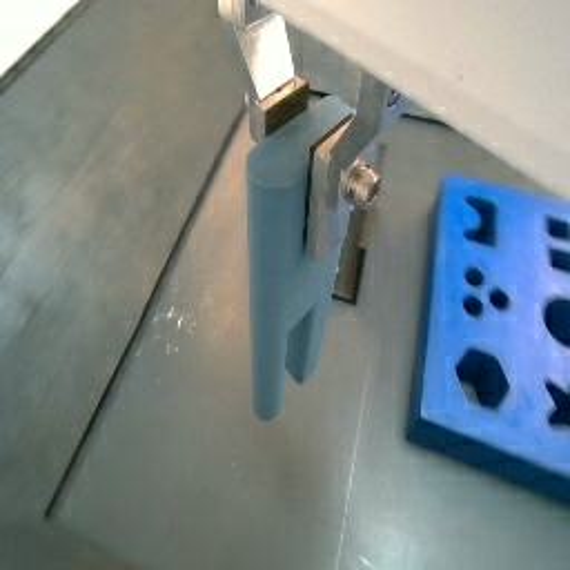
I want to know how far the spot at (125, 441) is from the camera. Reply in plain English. The distance between the lens and the spot at (125, 441) is 33.7 cm.
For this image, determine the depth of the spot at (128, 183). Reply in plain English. The depth of the spot at (128, 183) is 40.3 cm.
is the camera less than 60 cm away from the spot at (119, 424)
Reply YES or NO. YES
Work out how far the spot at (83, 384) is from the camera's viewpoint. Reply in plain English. The distance from the camera to the spot at (83, 384) is 34.0 cm.
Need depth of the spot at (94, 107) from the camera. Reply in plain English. From the viewpoint of this photo, the spot at (94, 107) is 39.3 cm away.
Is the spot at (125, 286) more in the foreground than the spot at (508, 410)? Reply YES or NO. NO
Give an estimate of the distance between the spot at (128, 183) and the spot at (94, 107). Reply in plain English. The vector from the spot at (128, 183) to the spot at (94, 107) has a length of 7.2 cm.
